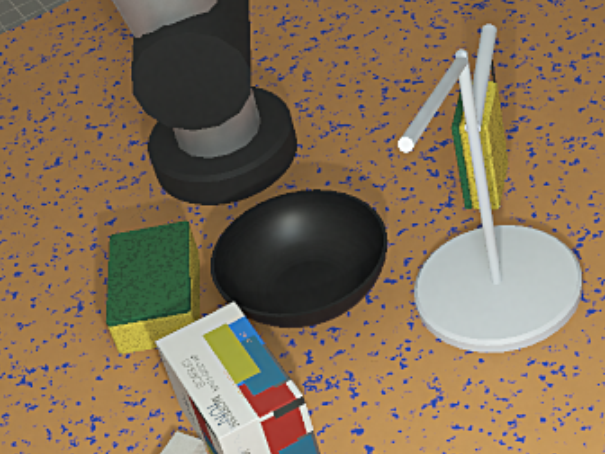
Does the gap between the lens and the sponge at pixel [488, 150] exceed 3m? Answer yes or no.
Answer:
No.
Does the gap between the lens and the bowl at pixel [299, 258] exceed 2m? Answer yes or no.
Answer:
No.
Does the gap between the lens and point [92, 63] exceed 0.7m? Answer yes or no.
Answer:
Yes.
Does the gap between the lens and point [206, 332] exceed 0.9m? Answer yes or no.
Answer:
Yes.
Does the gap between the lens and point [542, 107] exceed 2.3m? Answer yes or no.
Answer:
No.
